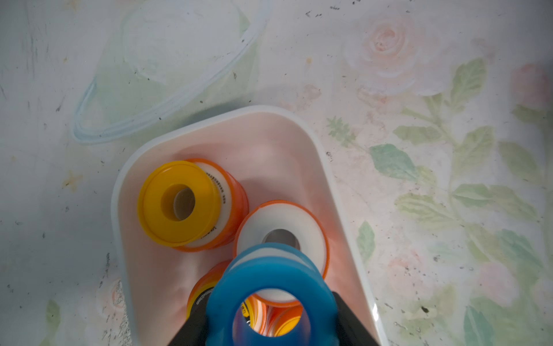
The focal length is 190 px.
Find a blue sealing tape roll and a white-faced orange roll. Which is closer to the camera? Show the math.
Blue sealing tape roll: at (271, 265), depth ~ 7.3 cm
White-faced orange roll: at (281, 222), depth ~ 15.2 cm
Compare the depths: 7.3 < 15.2
Closer: blue sealing tape roll
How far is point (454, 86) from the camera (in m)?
0.21
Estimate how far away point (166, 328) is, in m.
0.16
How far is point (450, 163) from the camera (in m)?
0.20
